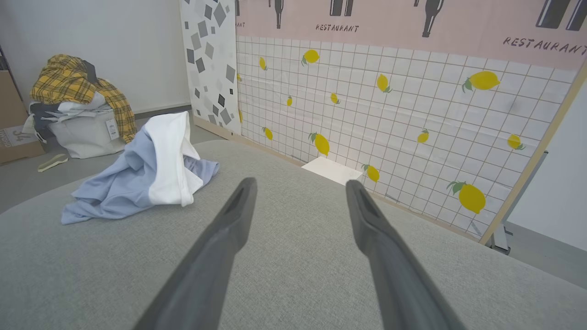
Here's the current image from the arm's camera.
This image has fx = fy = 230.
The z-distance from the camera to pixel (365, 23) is 75 cm.
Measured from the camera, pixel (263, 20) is 99 cm away.
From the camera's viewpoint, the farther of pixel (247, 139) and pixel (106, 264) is pixel (247, 139).
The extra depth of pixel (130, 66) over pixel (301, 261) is 129 cm.
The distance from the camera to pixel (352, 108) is 89 cm.
